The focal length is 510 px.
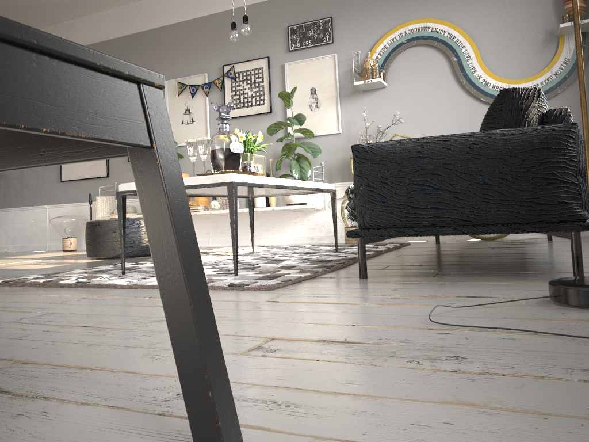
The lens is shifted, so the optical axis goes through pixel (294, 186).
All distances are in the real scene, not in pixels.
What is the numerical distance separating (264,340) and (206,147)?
171 cm

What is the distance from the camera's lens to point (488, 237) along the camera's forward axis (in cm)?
429

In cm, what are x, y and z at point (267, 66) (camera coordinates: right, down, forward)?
(-29, -128, 543)

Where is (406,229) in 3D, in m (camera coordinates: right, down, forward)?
(0.46, 0.18, 2.10)

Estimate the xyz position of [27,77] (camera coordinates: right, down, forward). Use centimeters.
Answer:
(-22, -9, 42)

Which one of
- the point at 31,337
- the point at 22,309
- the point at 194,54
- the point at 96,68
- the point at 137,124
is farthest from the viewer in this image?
the point at 194,54

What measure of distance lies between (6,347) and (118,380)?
0.49 m

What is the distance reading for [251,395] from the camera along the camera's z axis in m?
0.82

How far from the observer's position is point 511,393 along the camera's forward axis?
2.52 ft

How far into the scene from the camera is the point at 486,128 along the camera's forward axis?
2.31 m

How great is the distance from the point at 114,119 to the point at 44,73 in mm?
82

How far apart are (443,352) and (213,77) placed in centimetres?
513

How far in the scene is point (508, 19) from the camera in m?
4.48

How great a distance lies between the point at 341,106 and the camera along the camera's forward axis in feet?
16.7

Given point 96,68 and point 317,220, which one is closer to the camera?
point 96,68

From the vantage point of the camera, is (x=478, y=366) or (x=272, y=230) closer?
(x=478, y=366)

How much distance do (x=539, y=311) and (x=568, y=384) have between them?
607 mm

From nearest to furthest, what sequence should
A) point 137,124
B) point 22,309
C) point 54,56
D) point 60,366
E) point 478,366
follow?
point 54,56, point 137,124, point 478,366, point 60,366, point 22,309

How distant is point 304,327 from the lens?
1299 mm

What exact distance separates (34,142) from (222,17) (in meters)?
5.40

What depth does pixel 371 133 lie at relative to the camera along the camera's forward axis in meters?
4.85

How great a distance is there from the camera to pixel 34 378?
38.6 inches

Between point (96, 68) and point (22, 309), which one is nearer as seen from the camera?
point (96, 68)
